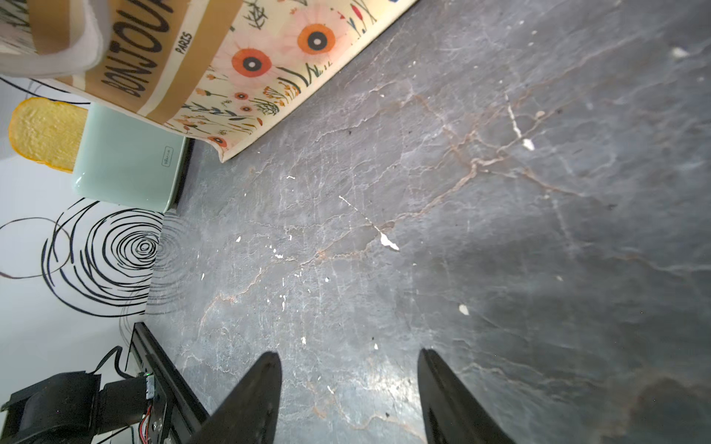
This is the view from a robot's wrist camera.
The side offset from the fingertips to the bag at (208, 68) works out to 123 millimetres left.
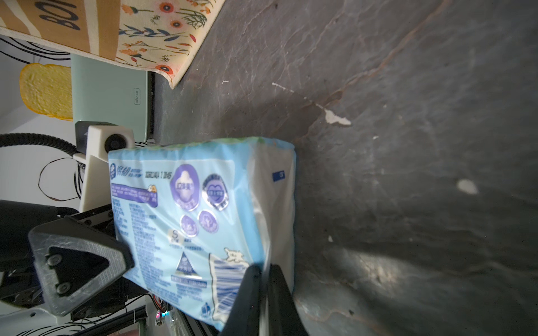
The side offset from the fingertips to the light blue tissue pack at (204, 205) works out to 31 millimetres left.
